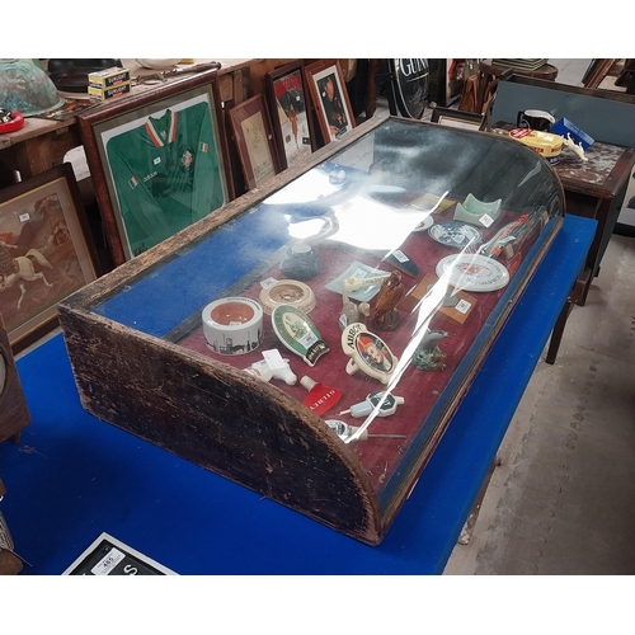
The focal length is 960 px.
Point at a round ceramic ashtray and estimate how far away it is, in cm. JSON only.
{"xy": [474, 272], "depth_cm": 252.9}
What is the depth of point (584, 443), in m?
3.151
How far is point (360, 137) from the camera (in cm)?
297.5
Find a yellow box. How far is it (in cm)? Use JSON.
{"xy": [108, 92], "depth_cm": 323.7}
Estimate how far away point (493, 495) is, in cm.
293.6
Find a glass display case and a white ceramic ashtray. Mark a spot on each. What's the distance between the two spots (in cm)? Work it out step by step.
Glass display case: pixel (321, 315), depth ≈ 234.4 cm
White ceramic ashtray: pixel (233, 325), depth ≈ 217.2 cm
Offset in the image plane ≈ 20.2 cm
Depth offset = 234.4 − 217.2 = 17.2 cm
Distance = √(offset in the image plane² + depth offset²) = √(20.2² + 17.2²) = 26.5 cm
